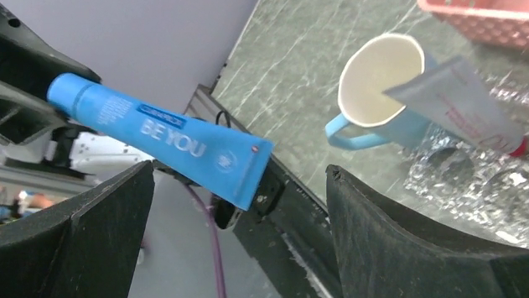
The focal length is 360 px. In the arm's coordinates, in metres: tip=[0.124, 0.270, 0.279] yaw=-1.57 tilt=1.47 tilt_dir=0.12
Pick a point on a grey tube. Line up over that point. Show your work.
Grey tube: at (458, 104)
Where the gripper would land: (508, 253)
Offset right in the picture ≈ 0.042 m (as if seen from straight overhead; perspective puts the point's pixel left of the landing spot)
Offset up in the picture ≈ 0.070 m
Picture right, in the arm's axes = (cos(yaw), sin(yaw)) = (cos(-1.57), sin(-1.57)) = (0.001, -1.000)
Picture up, in the arm's axes = (-sin(yaw), cos(yaw)) = (1.000, 0.001)
Move = offset right * picture right + offset up * picture up = 0.042 * (0.001, -1.000) + 0.070 * (1.000, 0.001) = (0.070, -0.042) m
Target = tip + move = (0.124, 0.270) + (0.070, -0.042) = (0.194, 0.228) m
Length of the move = sqrt(0.070^2 + (-0.042)^2) = 0.082 m
Lined up before the move (within 0.02 m)? 0.082 >= 0.02, so no
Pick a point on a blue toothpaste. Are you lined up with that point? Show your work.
Blue toothpaste: at (166, 136)
Where the gripper would land: (508, 253)
Offset right in the picture ≈ -0.072 m
Offset up in the picture ≈ 0.047 m
Picture right, in the arm's axes = (cos(yaw), sin(yaw)) = (cos(-1.57), sin(-1.57)) = (0.001, -1.000)
Picture up, in the arm's axes = (-sin(yaw), cos(yaw)) = (1.000, 0.001)
Move = offset right * picture right + offset up * picture up = -0.072 * (0.001, -1.000) + 0.047 * (1.000, 0.001) = (0.047, 0.072) m
Target = tip + move = (0.124, 0.270) + (0.047, 0.072) = (0.171, 0.342) m
Length of the move = sqrt(0.047^2 + 0.072^2) = 0.086 m
Lined up (within 0.02 m)? 0.086 >= 0.02, so no
